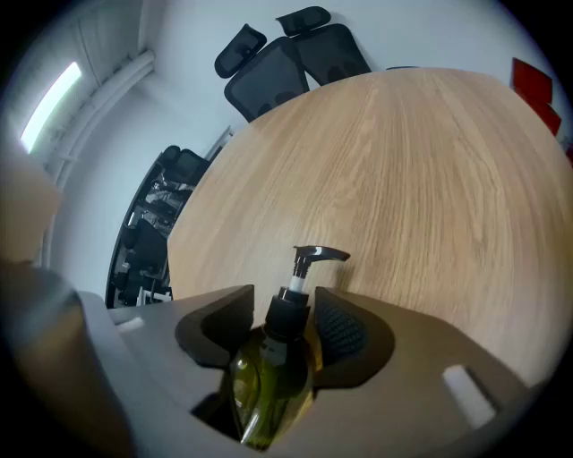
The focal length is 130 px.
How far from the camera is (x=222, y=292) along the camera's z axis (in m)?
0.071

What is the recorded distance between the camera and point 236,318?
68 mm

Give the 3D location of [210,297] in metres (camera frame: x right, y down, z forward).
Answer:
(-0.041, 0.038, 0.063)

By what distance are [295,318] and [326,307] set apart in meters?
0.022

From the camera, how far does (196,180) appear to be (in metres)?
1.086

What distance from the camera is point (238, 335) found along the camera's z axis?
0.225 ft

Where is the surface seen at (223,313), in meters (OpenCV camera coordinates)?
(-0.032, 0.043, 0.057)

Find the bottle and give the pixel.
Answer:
(274, 376)

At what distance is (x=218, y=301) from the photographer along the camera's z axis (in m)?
0.061

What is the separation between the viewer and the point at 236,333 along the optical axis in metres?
0.067

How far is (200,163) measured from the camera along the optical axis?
116.4 cm

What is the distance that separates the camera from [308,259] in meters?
0.089

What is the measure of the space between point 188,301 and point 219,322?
1.9 centimetres
